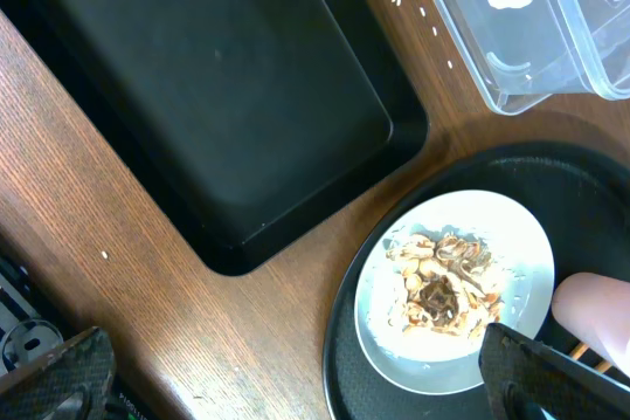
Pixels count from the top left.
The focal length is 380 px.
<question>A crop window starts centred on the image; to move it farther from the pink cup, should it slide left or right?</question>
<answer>Left</answer>
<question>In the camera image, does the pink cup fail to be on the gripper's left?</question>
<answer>Yes</answer>
